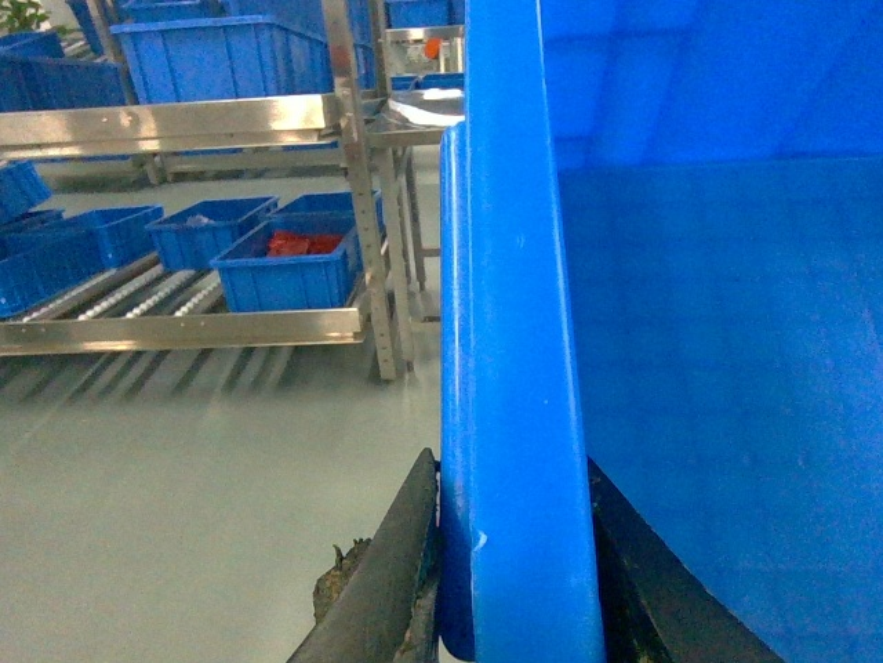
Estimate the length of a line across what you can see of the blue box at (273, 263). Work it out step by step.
Real size ≈ 41.3 cm
Opposite edges: (211, 266), (359, 259)
Size in pixels = √((359 - 211)² + (266 - 259)²) = 148 px
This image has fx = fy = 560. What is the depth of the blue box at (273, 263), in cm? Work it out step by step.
Depth = focal length × real size / size in pixels = 560 × 41.3 / 148 = 156.3 cm
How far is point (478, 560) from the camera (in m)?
0.069
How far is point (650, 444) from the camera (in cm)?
23.5
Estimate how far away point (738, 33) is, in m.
0.206
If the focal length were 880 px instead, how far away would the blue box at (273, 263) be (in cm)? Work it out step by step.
Depth = focal length × real size / size in pixels = 880 × 41.3 / 148 = 245.6 cm
